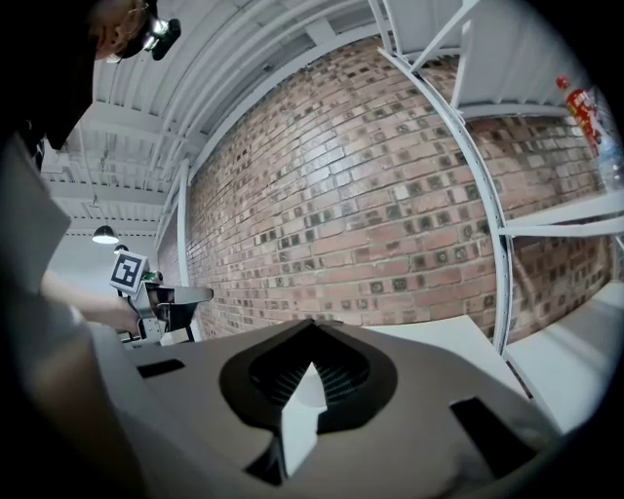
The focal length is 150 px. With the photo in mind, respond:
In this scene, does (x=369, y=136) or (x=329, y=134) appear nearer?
(x=369, y=136)

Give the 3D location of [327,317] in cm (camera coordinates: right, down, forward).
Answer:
(6.0, 29.7, 58.7)

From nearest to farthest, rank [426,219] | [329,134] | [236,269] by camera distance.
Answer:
[426,219] → [329,134] → [236,269]

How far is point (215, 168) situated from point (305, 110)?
1010 millimetres

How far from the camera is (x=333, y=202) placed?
56.8 centimetres

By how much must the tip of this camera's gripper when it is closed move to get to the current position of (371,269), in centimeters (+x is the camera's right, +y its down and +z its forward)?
(21.6, 2.6, 39.1)

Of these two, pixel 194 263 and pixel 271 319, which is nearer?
pixel 271 319

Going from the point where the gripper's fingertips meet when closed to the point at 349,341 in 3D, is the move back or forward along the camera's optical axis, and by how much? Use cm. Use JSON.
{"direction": "back", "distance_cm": 3.7}

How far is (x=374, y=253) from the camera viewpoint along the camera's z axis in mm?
492

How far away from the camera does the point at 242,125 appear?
94.3cm

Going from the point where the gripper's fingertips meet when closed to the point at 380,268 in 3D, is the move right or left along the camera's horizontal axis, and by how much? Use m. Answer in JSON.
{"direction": "right", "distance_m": 0.243}

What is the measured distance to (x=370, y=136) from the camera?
481 mm

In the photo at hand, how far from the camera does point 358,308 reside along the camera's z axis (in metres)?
0.521

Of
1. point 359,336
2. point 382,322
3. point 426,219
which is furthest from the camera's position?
point 382,322

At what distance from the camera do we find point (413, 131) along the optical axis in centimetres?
39.6

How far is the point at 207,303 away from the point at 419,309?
5.616 ft

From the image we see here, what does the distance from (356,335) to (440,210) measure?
0.517m

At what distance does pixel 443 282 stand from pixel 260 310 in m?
0.882

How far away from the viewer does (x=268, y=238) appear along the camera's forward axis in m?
0.755

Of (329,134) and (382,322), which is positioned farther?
(329,134)

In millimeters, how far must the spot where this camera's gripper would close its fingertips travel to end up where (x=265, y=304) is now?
771

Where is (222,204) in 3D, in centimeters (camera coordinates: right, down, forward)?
(-70.8, -33.8, 102.9)

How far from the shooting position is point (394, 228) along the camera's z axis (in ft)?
1.501

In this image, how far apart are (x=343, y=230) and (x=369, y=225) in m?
0.096

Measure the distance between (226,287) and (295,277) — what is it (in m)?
0.692

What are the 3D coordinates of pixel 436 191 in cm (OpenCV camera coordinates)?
(40.4, -18.2, 38.1)

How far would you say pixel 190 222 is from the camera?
59.30 inches
